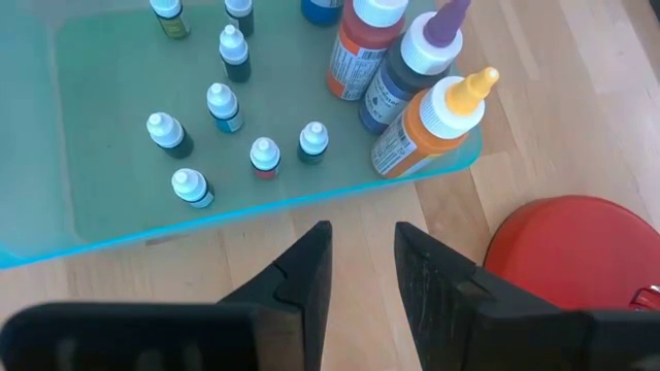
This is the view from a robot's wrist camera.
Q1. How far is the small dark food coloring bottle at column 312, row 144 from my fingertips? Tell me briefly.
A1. 10.8 centimetres in a straight line.

